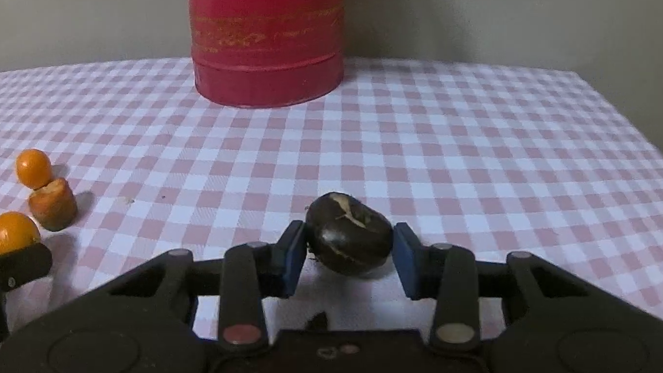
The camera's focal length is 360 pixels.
Give your best guess for how wide the dark brown chestnut-like fruit seen at <349, 235> is. Measure in cm. Return JSON.
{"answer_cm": 3.7}
How far is it from the dark brown chestnut-like fruit seen at <349, 235> over to the carrot stub seen at <53, 204> in cm? Return JSON.
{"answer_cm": 18.7}
